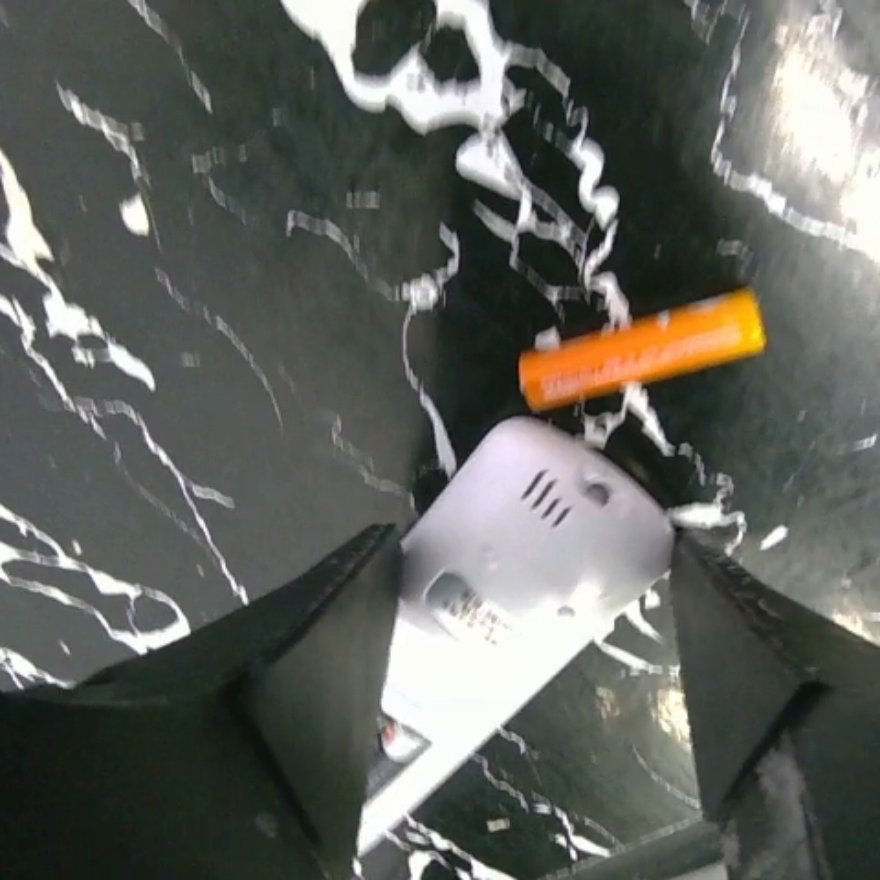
(1) Tell me the distance between the camera and the orange battery seen at (714, 330). (in centimetres) A rough figure will do. Reply in plain English.
Solution: I'd estimate 12 cm.
(2) Estimate the actual length of the orange battery seen at (714, 330). (in centimetres) A rough figure will do. Reply in plain English.
Solution: 4 cm, roughly.
(3) How much jaw opening does the orange battery seen at (714, 330) require? (in centimetres) A rough figure will do. Reply in plain English.
Solution: Just about 1 cm.
